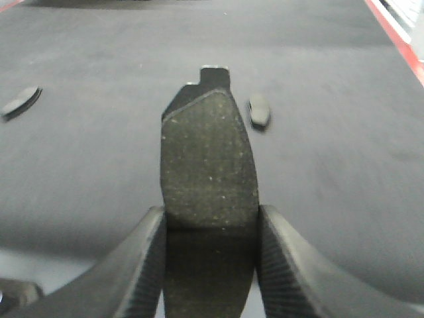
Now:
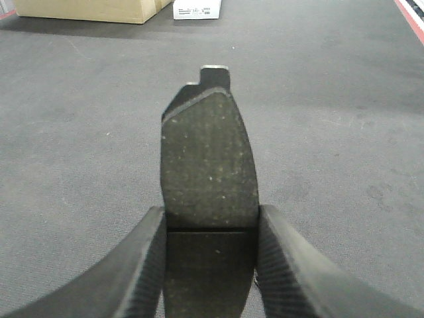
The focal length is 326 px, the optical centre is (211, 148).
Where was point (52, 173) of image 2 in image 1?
[107, 86]
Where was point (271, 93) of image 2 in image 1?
[257, 39]
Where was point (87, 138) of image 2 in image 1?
[126, 68]
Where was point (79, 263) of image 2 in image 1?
[141, 123]
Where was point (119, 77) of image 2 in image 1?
[139, 33]
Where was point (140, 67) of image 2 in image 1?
[154, 27]
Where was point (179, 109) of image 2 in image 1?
moved
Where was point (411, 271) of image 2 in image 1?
[343, 116]
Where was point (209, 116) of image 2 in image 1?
moved
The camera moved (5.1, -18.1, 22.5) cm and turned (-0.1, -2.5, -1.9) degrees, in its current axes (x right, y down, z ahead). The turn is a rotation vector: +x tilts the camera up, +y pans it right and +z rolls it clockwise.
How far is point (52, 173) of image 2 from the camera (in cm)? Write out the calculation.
Same point in image 1: (107, 86)
Lens distortion: small
With the camera's turn undone = (107, 86) rotated by (0.1, 2.5, 1.9) degrees = (125, 83)
Shift in y = 83 - 173 = -90 px
Pixels from centre = 83 - 148 = -65 px
Depth = (focal length * move down - pixels from centre * move ahead) / shift = (326 * (-18.1) - (-65) * 22.5) / (-90) = (-5900.6 - (-1462.5)) / (-90) = -4438.1 / (-90) = 49.3 cm
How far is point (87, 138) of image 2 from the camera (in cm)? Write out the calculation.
Same point in image 1: (126, 68)
Lens distortion: small
With the camera's turn undone = (126, 68) rotated by (0.1, 2.5, 1.9) degrees = (144, 66)
Shift in y = 66 - 138 = -72 px
Pixels from centre = 66 - 148 = -82 px
Depth = (focal length * move down - pixels from centre * move ahead) / shift = (326 * (-18.1) - (-82) * 22.5) / (-72) = (-5900.6 - (-1845)) / (-72) = -4055.6 / (-72) = 56.3 cm
